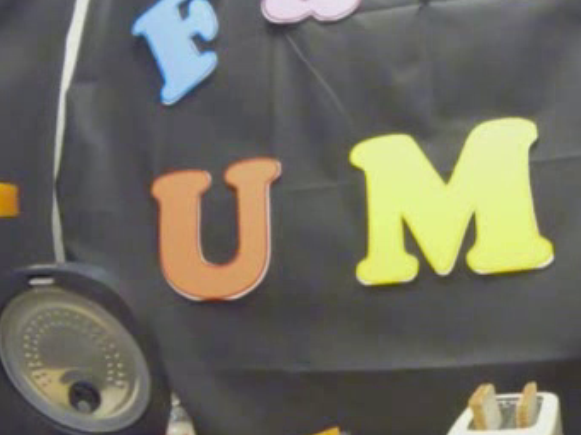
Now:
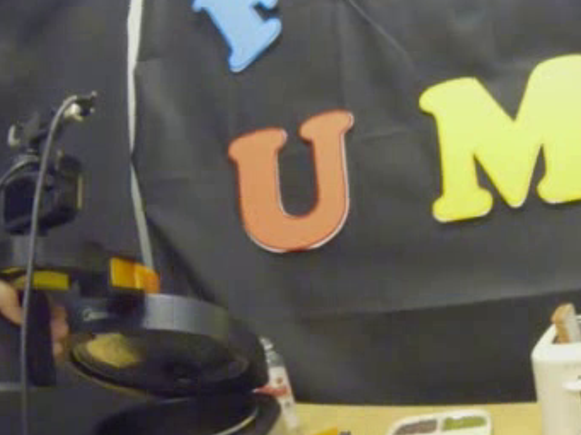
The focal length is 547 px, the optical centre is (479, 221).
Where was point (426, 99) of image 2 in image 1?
[357, 154]
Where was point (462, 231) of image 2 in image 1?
[386, 295]
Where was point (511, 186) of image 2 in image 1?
[439, 253]
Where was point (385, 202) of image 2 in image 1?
[308, 258]
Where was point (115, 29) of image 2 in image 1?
[53, 47]
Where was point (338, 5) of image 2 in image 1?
[277, 44]
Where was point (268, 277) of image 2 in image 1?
[183, 325]
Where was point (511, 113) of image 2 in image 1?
[445, 175]
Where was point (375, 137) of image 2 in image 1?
[302, 189]
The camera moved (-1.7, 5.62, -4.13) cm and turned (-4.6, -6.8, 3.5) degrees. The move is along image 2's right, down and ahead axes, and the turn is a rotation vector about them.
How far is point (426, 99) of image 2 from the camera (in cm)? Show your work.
In image 1: (357, 154)
Lens distortion: too large to triangulate
Depth ≈ 107.9 cm
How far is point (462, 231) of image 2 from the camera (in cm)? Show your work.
In image 1: (386, 295)
Lens distortion: too large to triangulate
Depth ≈ 104.5 cm
